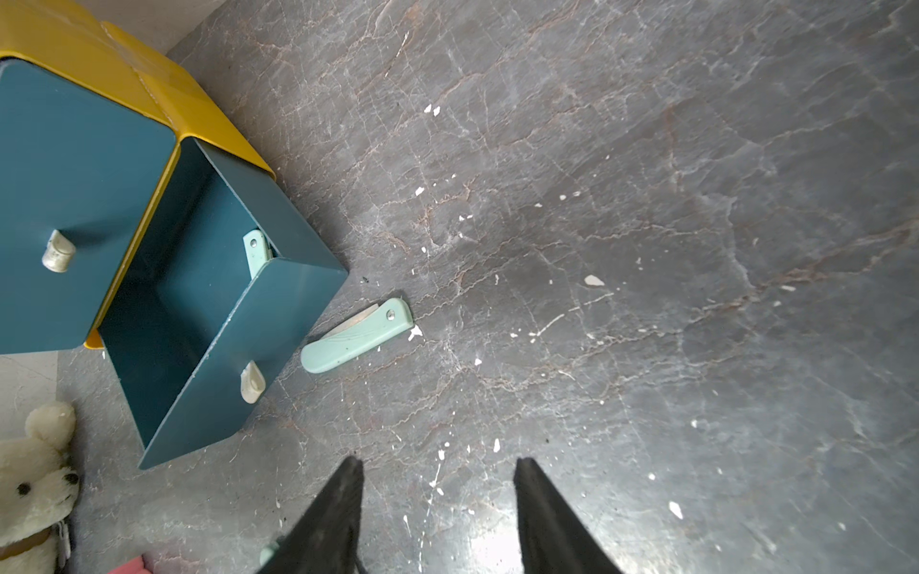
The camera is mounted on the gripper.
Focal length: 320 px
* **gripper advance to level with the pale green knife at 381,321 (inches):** 5
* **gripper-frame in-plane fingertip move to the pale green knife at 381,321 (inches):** left: 2, down: 1
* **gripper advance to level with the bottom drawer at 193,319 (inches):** 8
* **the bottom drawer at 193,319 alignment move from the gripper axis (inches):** left: 9, down: 3
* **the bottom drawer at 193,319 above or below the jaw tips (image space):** above
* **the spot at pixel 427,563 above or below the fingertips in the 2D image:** below
